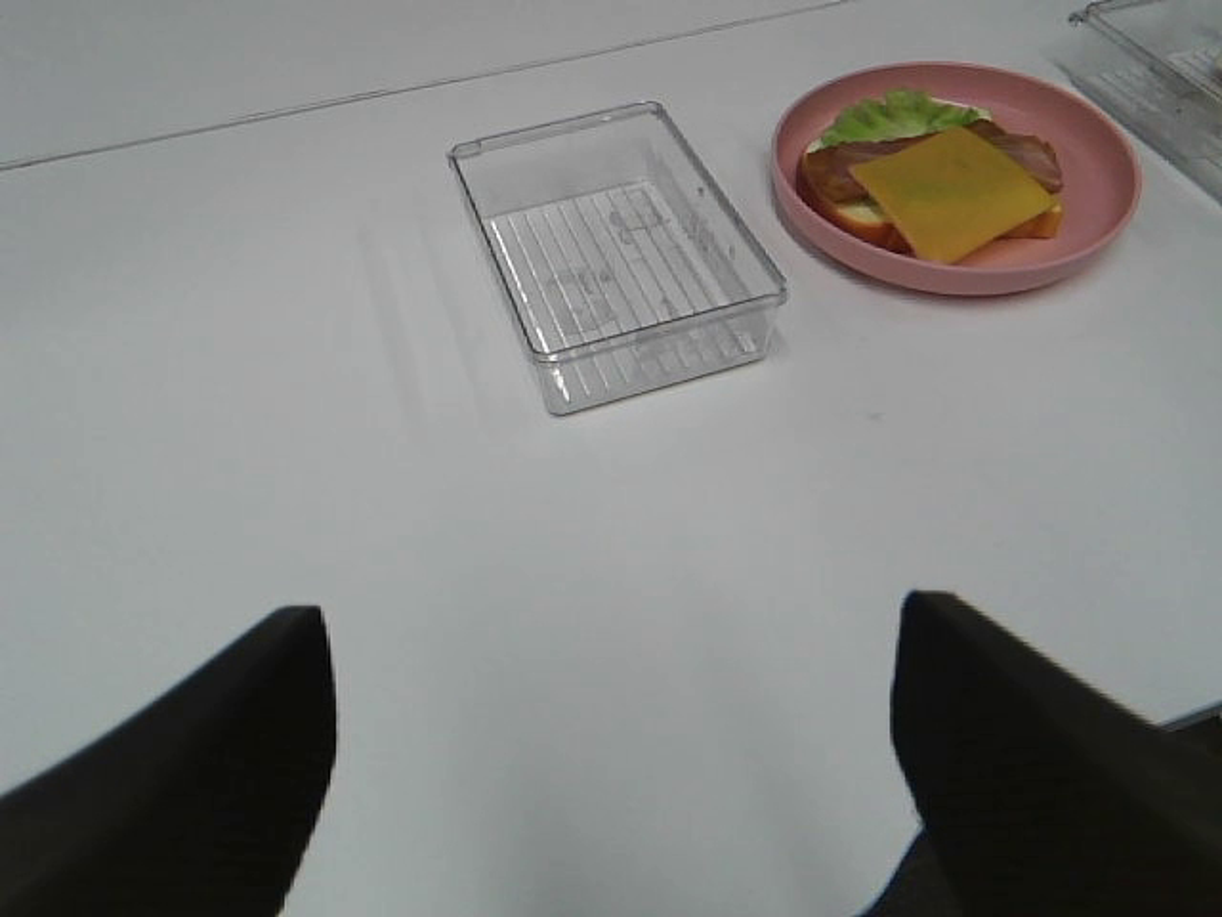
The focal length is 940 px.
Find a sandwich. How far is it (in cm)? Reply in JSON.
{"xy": [913, 172], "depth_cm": 54.7}
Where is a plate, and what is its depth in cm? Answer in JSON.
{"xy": [1100, 172], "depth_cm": 56.4}
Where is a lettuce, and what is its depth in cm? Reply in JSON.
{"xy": [905, 113], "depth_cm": 59.6}
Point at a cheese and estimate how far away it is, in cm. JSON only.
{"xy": [951, 191], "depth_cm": 54.0}
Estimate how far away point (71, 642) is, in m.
0.400
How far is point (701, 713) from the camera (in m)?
0.370
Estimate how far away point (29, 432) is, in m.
0.479
